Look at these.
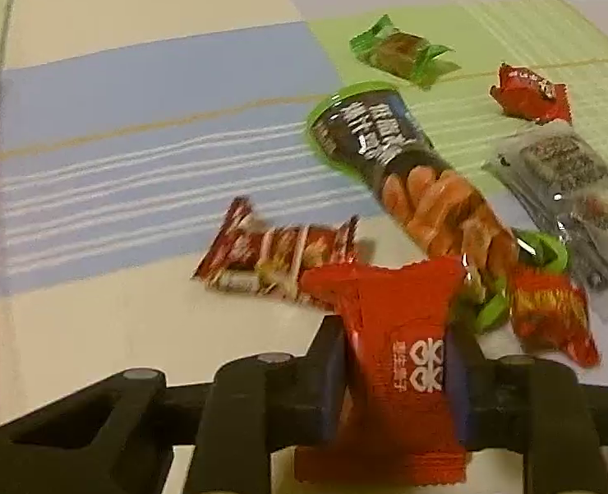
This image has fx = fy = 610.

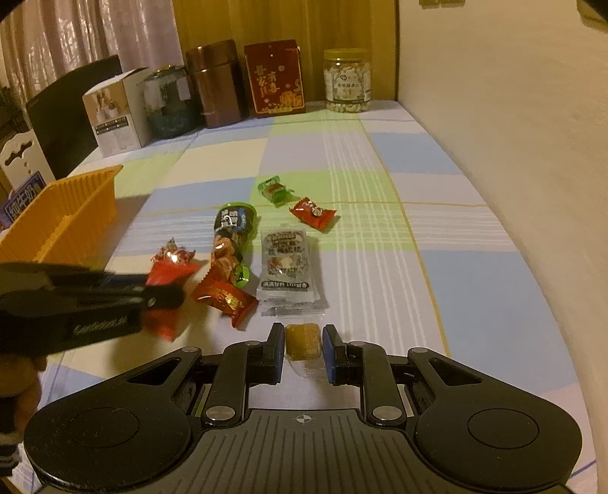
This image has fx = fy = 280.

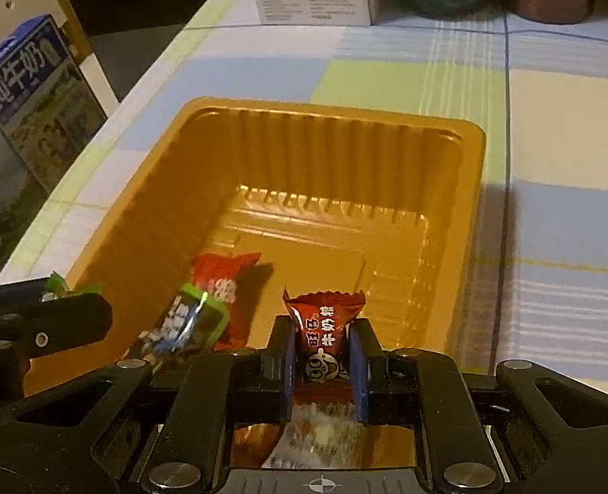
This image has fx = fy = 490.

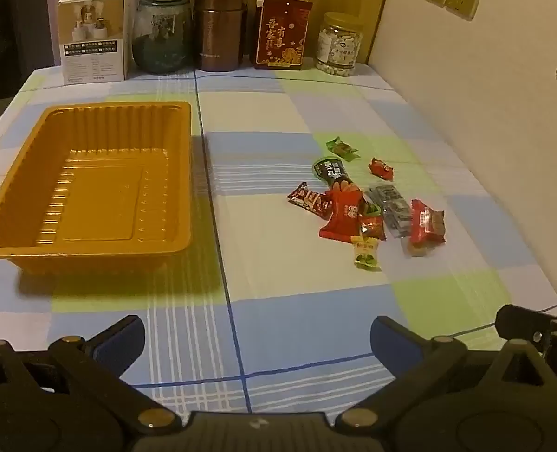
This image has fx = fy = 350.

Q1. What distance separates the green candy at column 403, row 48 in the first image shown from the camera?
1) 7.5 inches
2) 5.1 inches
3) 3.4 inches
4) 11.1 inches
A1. 4)

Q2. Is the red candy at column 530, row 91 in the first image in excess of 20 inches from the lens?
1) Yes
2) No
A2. 2)

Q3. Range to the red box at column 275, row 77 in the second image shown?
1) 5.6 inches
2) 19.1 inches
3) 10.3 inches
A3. 2)

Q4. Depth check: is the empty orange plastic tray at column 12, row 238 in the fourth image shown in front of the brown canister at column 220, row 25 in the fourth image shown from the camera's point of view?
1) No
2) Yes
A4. 2)

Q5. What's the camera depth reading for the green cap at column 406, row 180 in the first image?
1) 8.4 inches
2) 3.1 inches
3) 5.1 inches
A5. 1)

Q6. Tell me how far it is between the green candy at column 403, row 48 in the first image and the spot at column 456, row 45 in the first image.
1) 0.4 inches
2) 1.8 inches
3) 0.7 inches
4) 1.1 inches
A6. 2)

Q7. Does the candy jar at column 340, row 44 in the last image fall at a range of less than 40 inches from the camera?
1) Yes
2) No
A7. 1)

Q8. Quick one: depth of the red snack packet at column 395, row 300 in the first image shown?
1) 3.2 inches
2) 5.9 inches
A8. 2)

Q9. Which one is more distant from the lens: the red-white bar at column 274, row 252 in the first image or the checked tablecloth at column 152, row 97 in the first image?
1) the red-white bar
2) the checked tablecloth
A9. 2)

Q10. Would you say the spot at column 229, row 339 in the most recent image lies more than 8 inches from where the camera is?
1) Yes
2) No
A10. 1)

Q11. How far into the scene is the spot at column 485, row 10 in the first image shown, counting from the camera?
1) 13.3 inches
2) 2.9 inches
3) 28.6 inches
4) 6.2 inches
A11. 1)

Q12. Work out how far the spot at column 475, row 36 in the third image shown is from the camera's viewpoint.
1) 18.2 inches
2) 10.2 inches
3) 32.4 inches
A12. 1)

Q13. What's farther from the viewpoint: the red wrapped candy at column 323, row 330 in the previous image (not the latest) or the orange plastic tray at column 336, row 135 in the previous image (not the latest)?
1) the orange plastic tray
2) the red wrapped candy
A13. 1)

